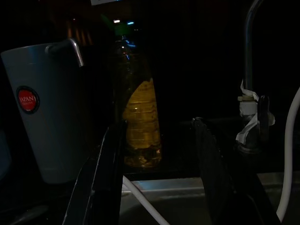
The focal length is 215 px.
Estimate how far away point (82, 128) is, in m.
0.376
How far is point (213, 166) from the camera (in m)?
0.081
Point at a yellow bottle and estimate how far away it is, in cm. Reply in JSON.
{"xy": [141, 123], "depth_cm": 40.2}
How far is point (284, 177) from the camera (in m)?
0.335
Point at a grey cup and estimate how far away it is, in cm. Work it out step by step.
Position in the image: (46, 112)
Edges: (22, 121), (88, 100)
Apparent span = √((88 - 22)² + (121 - 100)²) = 69 px
True span ≈ 11.4 cm
Depth = focal length × true span / apparent span = 215 × 11.4 / 69 = 35.5 cm
